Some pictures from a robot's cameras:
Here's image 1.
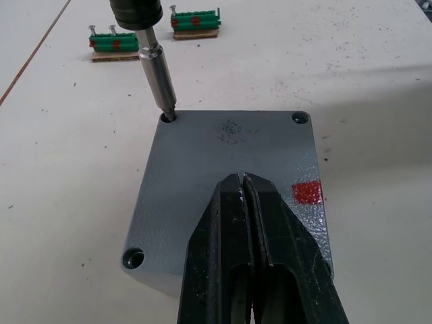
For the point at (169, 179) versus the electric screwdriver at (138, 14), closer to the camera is the electric screwdriver at (138, 14).
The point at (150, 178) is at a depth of 4.2 inches.
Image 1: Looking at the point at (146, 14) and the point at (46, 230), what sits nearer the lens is the point at (146, 14).
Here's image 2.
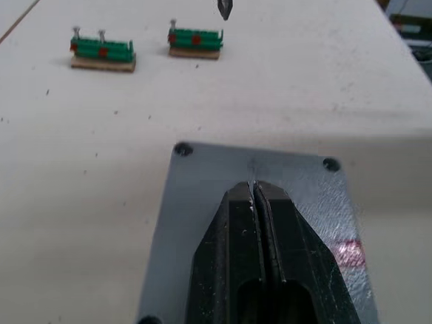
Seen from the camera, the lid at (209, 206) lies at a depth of 4.0 inches.
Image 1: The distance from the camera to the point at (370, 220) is 5.7 inches.
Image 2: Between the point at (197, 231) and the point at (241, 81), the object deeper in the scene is the point at (241, 81).
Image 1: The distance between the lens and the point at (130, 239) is 3.7 inches.
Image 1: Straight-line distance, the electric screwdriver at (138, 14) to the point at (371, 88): 7.4 inches.
